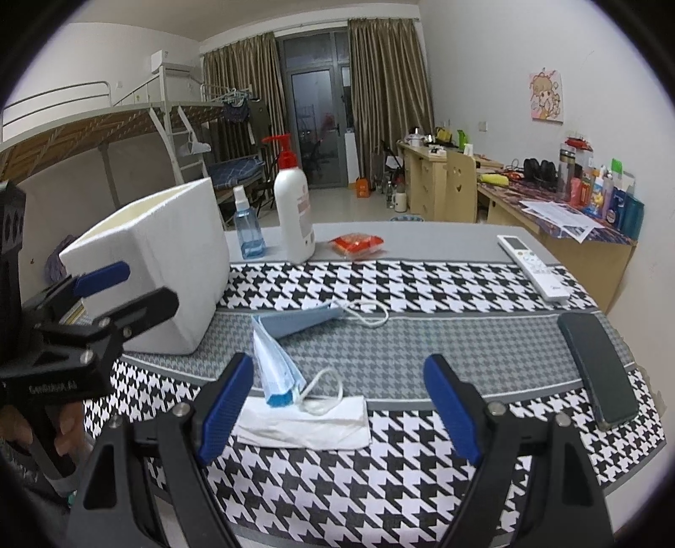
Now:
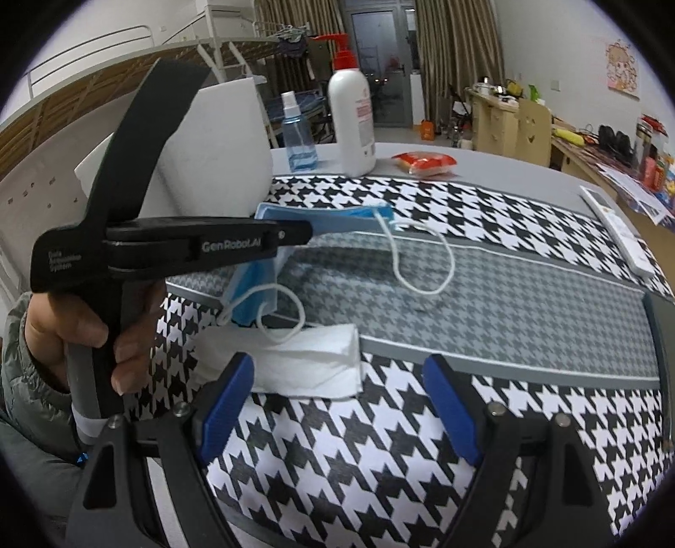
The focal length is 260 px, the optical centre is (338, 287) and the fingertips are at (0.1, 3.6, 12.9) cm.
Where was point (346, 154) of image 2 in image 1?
[289, 243]
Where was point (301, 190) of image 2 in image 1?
[255, 279]
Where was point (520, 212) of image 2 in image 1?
[439, 277]
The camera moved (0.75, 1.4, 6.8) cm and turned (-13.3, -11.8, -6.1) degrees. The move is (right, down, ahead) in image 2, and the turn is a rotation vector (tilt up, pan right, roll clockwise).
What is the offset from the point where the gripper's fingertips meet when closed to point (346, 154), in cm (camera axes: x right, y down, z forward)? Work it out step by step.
Match in image 1: (289, 243)
Lens distortion: too large to triangulate
Depth ~ 29.9 cm
Right of the camera ~ 1.0 cm
Down from the camera ~ -17.0 cm
From the fingertips = (right, down, depth) - fingertips = (1.0, -17.0, 29.9) - (0.1, 3.6, 12.9) = (0.9, -20.6, 17.0) cm
Is that point where the fingertips would close? no
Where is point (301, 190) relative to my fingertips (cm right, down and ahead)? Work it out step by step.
Match in image 1: (255, 279)
Lens distortion: too large to triangulate
Depth ~ 31.7 cm
Right of the camera ~ -4.8 cm
Down from the camera ~ -12.5 cm
From the fingertips = (right, down, depth) - fingertips = (-4.8, -12.5, 31.7) - (0.1, 3.6, 12.9) = (-4.9, -16.1, 18.8) cm
Is that point where the fingertips would close? no
